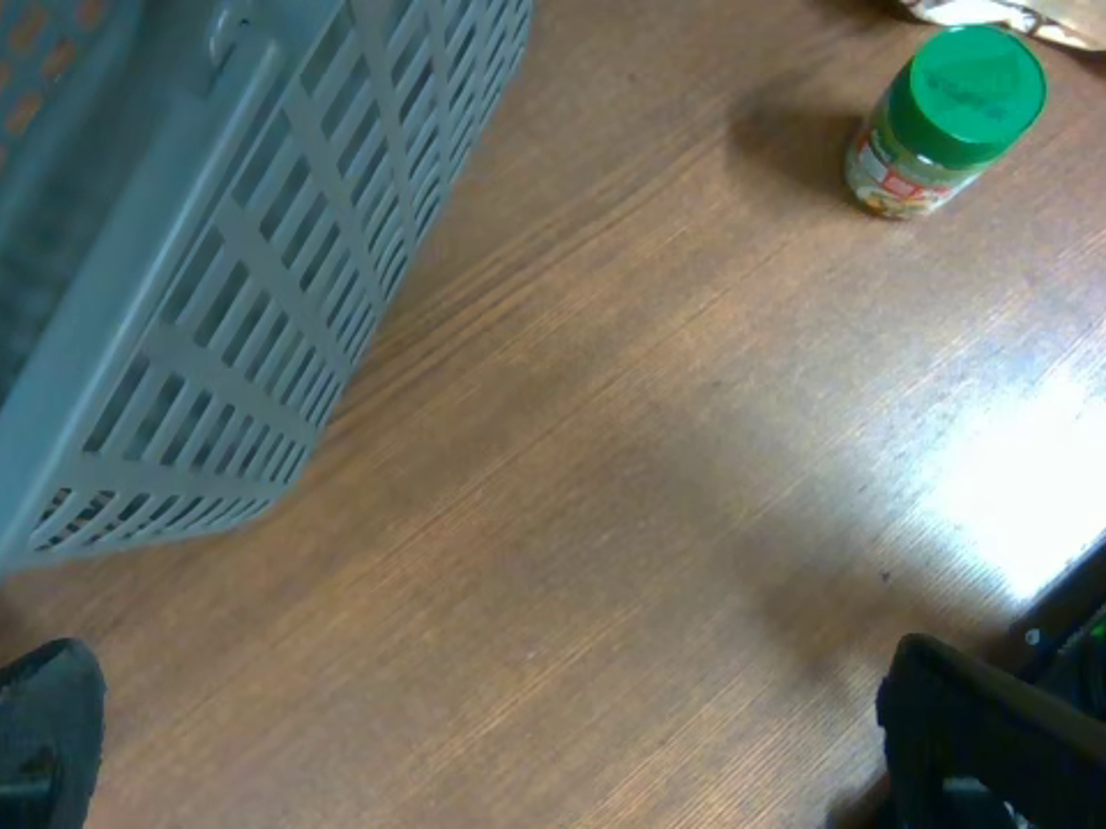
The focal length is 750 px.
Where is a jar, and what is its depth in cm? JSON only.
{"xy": [961, 104], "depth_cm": 35.7}
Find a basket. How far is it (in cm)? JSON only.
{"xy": [95, 254], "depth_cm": 14.3}
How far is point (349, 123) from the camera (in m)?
0.224
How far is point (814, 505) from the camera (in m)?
0.405
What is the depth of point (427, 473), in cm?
41.4
